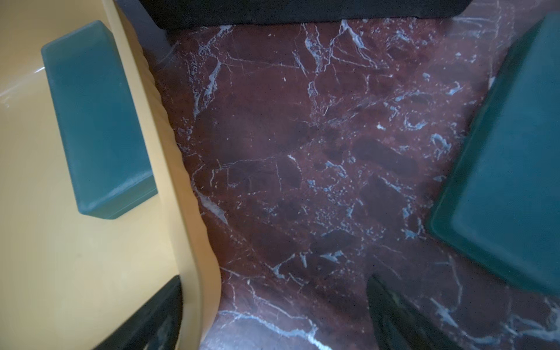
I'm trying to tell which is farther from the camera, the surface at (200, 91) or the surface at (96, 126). The surface at (200, 91).
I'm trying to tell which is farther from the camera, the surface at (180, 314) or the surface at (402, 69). The surface at (402, 69).
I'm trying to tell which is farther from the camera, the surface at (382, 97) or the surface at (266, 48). The surface at (266, 48).
